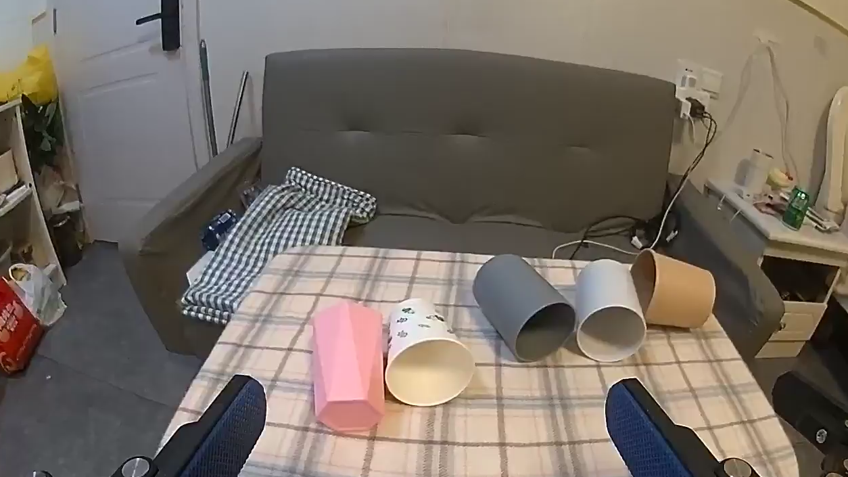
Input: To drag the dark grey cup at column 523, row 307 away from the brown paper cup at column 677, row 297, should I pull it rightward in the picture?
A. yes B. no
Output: B
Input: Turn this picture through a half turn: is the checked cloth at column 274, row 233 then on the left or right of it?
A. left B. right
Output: B
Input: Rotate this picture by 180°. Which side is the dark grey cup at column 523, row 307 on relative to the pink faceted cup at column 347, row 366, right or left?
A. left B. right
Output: A
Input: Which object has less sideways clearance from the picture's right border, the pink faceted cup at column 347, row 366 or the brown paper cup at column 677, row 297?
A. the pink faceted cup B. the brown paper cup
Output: B
